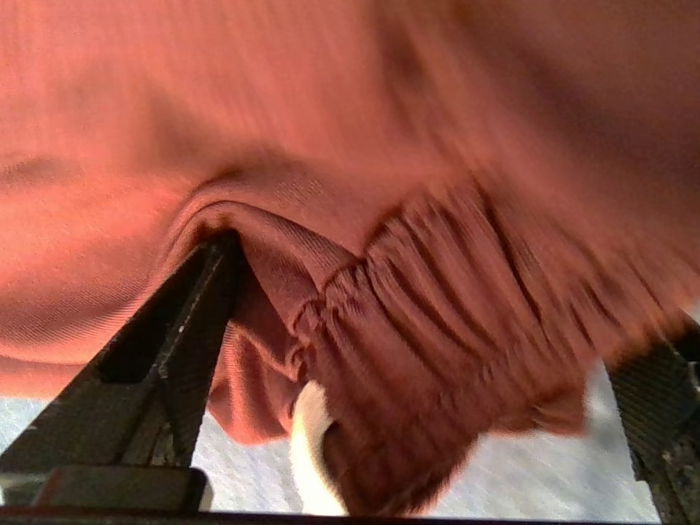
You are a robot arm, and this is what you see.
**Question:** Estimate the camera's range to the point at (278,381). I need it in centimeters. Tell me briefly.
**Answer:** From where the picture was taken, the point at (278,381) is about 12.6 centimeters away.

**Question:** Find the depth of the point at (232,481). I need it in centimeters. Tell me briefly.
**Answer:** The distance from the camera to the point at (232,481) is 18.5 centimeters.

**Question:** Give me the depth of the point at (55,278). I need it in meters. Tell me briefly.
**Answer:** Measured from the camera, the point at (55,278) is 0.143 meters away.

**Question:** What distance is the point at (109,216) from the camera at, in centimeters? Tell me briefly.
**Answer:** From the viewpoint of this photo, the point at (109,216) is 12.9 centimeters away.

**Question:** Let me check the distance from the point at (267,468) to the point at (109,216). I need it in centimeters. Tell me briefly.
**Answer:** distance from the point at (267,468) to the point at (109,216) is roughly 10.7 centimeters

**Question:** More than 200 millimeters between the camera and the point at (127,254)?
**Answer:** No.

